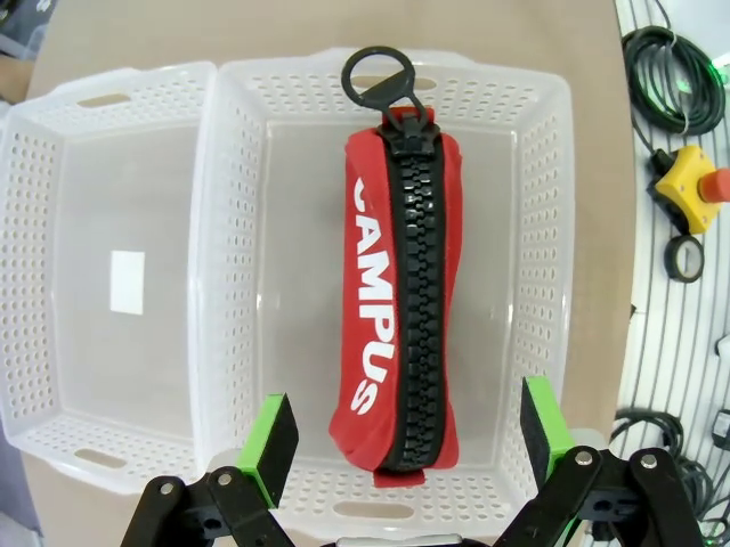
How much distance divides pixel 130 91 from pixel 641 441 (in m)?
0.646

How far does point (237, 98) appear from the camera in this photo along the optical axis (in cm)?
24.2

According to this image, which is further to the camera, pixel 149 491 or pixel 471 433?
pixel 471 433

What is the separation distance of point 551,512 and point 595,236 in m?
0.267

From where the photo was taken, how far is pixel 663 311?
0.414m

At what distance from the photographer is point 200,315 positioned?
0.226 meters

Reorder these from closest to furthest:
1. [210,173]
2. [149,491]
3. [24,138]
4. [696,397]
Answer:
[149,491] < [210,173] < [24,138] < [696,397]

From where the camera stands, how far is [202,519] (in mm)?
91

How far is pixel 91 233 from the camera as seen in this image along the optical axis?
0.993 ft

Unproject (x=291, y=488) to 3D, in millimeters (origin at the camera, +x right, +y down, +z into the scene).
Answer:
(-54, 148, 266)

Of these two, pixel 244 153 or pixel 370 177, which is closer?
pixel 370 177

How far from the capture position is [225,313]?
251 millimetres

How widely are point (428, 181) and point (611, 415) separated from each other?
9.94 inches

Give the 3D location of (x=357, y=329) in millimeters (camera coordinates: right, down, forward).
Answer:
(-6, 30, 249)

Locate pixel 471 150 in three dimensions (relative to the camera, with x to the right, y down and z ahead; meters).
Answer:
(0.076, -0.094, 0.286)

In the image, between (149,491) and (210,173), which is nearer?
(149,491)

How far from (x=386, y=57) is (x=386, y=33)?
9.6 centimetres

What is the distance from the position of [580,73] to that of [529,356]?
0.231 metres

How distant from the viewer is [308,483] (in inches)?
10.73

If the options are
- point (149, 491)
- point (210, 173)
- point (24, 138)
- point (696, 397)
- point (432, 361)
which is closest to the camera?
point (149, 491)

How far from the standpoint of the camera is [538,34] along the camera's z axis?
0.917 feet

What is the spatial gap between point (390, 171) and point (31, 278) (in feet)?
1.062

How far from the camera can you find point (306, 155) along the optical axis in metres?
0.292
